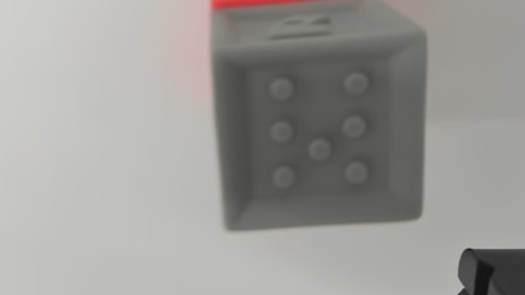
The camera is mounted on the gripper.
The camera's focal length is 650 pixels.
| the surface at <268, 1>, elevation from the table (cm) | 5.4 |
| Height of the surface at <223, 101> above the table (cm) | 10.5 |
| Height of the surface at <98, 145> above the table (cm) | 0.0 |
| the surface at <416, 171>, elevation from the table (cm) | 10.3 |
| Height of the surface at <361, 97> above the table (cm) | 10.3 |
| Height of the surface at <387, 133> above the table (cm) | 10.3 |
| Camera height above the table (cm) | 26.8 |
